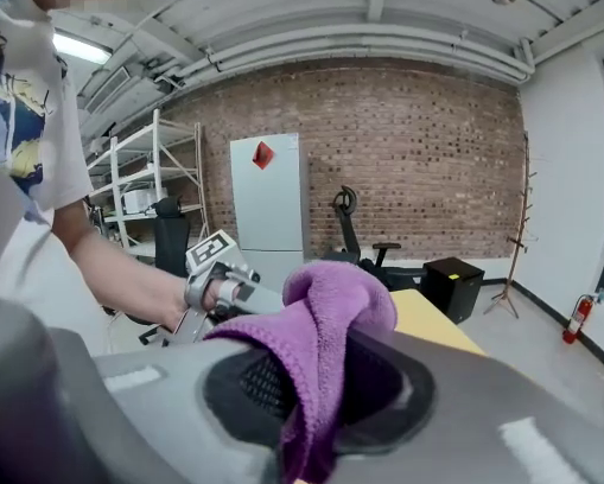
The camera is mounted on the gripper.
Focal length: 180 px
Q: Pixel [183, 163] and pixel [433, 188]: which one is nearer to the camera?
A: pixel [433, 188]
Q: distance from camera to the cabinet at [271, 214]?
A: roughly 4.1 ft
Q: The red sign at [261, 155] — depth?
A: roughly 3.7 ft
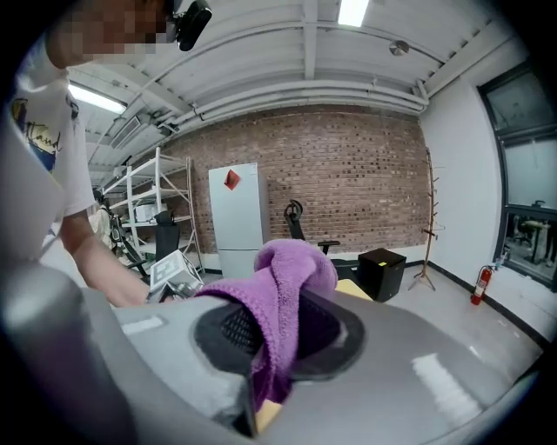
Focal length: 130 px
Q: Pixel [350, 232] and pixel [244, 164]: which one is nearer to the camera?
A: pixel [244, 164]
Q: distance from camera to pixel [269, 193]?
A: roughly 5.6 ft
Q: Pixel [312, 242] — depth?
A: roughly 5.7 ft
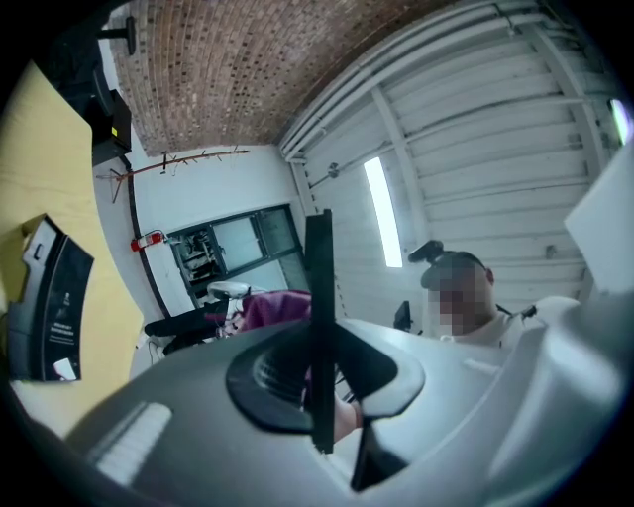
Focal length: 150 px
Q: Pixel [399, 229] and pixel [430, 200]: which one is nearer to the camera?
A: pixel [430, 200]
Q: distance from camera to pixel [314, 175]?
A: roughly 8.1 ft
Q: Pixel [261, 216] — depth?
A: roughly 8.2 ft
